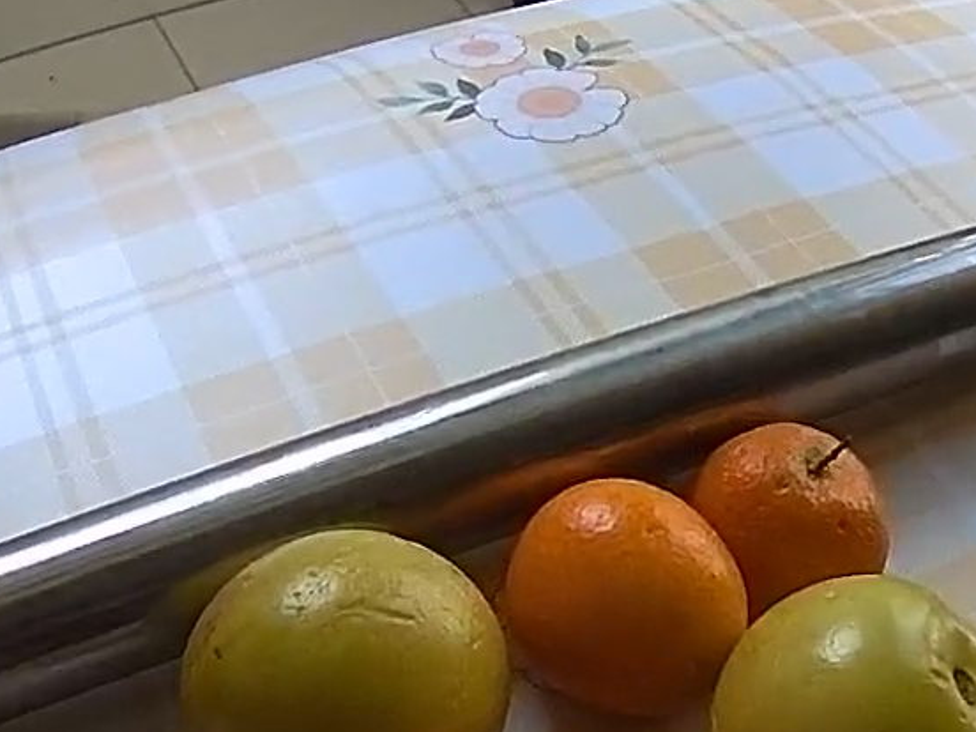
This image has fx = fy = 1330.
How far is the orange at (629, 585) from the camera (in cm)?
20.6
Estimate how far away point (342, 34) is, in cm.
127.7
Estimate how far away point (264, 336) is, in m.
0.276
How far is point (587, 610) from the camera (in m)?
0.200
